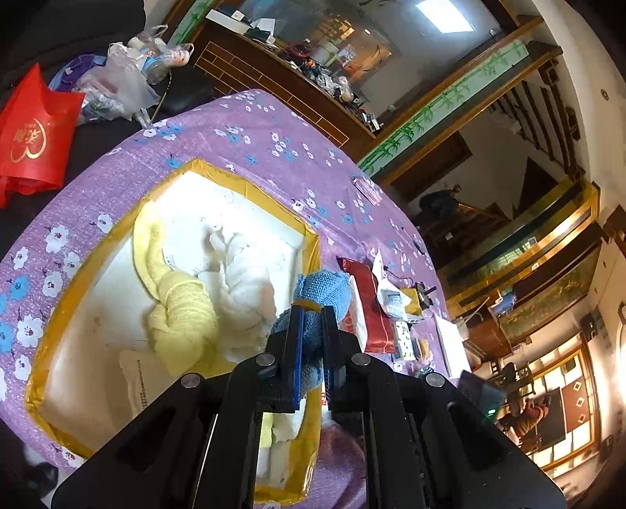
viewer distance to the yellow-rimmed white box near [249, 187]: 26.8cm
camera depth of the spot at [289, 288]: 28.0cm
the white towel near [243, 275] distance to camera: 17.5cm
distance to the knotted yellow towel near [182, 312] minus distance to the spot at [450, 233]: -318.9cm
